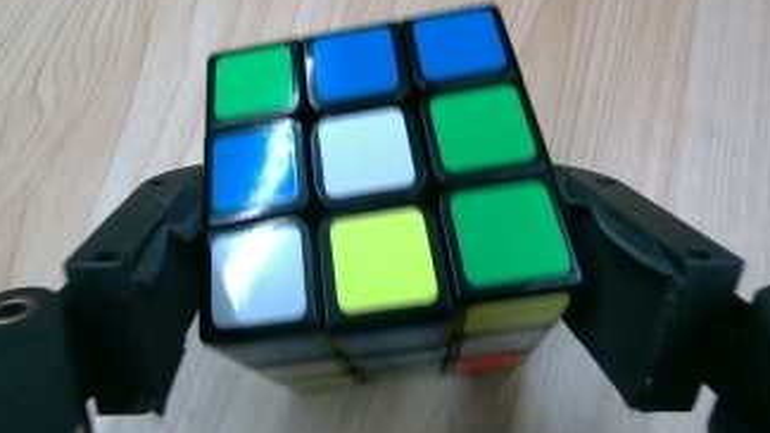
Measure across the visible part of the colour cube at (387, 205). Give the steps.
Real size ≈ 5.4 cm
Edge pixels: (208, 237), (552, 177)
Size in pixels = √((552 - 208)² + (237 - 177)²) = 349 px
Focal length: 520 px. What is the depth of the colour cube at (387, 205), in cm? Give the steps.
Distance from the camera = focal length × real size / size in pixels = 520 × 5.4 / 349 = 8.0 cm
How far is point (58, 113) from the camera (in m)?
0.173
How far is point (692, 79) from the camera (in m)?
0.147
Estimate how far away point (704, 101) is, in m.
0.143
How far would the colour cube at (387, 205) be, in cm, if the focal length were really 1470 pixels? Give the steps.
Distance from the camera = focal length × real size / size in pixels = 1470 × 5.4 / 349 = 22.7 cm
